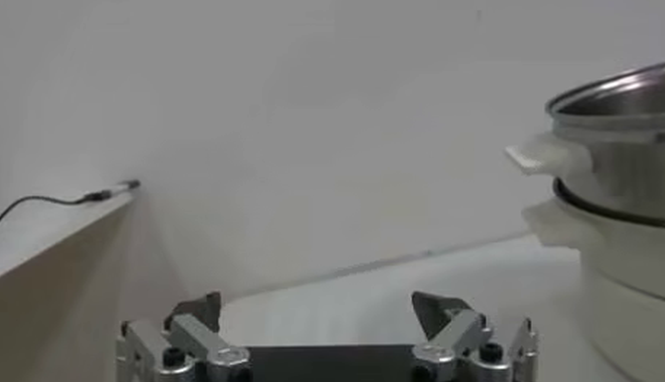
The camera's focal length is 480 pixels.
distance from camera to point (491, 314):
54.8 cm
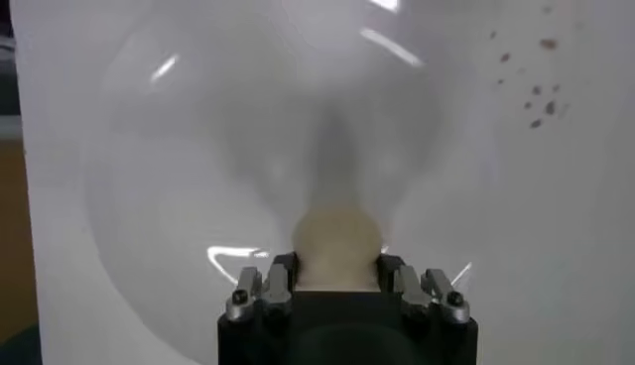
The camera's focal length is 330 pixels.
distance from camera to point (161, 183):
26.5 cm
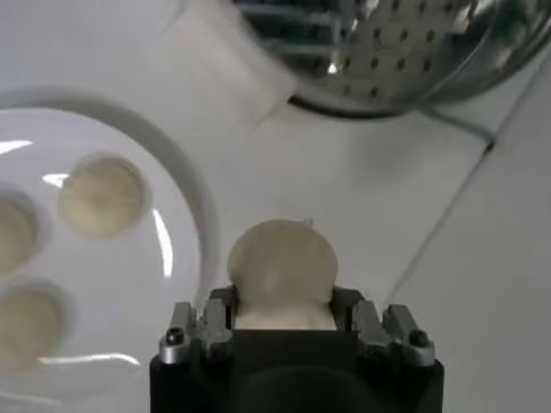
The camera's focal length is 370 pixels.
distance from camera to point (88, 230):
40.1 cm
